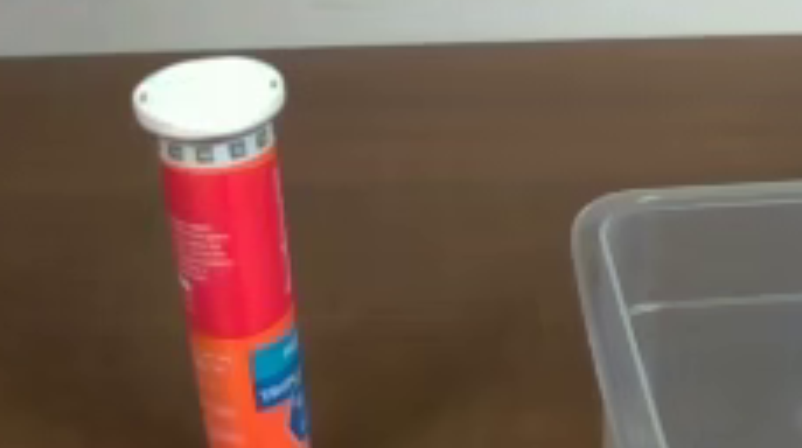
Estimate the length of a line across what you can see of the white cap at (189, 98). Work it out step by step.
Actual size ≈ 3.4 cm
Edges: (134, 98), (281, 98)
Size in pixels = 281 − 134 = 147 px
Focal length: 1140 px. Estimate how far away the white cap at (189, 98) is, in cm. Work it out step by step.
Distance from the camera = focal length × actual size / size in pixels = 1140 × 3.4 / 147 = 26.4 cm
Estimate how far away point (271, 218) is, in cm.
27.6
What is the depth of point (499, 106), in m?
0.568
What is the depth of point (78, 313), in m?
0.420
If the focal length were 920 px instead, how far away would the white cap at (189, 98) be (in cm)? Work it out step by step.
Distance from the camera = focal length × actual size / size in pixels = 920 × 3.4 / 147 = 21.3 cm
